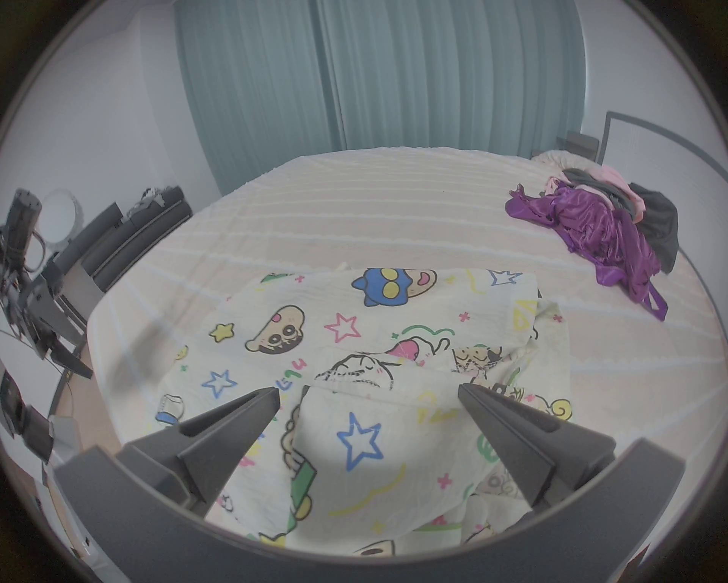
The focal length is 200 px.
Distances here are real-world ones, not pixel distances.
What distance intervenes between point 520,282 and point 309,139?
1709mm

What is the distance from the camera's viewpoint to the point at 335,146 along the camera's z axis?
4.138 feet

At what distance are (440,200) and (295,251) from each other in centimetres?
29.5

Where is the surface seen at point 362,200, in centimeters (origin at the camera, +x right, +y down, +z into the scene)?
(-0.2, -19.0, 38.9)

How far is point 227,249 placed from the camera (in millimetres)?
331

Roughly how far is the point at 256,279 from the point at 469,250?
28.9 centimetres

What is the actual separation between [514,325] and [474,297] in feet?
0.116

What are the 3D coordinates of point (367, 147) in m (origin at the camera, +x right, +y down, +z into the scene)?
(0.028, -1.042, 1.223)

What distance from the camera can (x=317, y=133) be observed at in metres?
1.203

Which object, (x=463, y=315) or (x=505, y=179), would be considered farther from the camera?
(x=505, y=179)

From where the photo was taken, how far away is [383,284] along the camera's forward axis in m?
0.148

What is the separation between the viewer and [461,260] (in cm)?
22.5

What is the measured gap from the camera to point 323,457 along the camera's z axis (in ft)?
0.267

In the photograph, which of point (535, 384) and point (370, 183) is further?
point (370, 183)

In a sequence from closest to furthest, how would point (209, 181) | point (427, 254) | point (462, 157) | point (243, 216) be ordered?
point (427, 254) → point (243, 216) → point (462, 157) → point (209, 181)

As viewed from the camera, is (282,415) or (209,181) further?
(209,181)

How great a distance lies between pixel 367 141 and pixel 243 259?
4.518 ft

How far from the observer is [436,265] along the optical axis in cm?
22.3

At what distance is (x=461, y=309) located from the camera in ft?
0.446

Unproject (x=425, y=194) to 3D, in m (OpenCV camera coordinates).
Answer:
(0.134, -0.208, 0.383)

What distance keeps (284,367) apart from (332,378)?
3.6 cm

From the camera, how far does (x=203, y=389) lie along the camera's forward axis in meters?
0.106

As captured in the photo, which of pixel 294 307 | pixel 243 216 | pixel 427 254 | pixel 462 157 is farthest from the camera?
pixel 462 157
